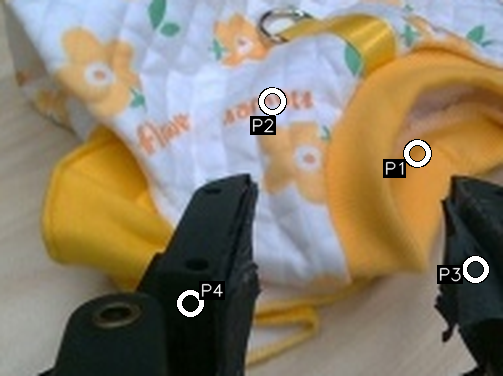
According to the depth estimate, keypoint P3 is 3.2 inches from the camera.
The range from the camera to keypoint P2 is 7.2 inches.
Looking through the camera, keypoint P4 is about 2.9 inches away.
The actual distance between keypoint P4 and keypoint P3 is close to 1.6 inches.
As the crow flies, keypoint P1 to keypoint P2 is 2.2 inches.
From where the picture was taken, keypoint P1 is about 7.8 inches away.
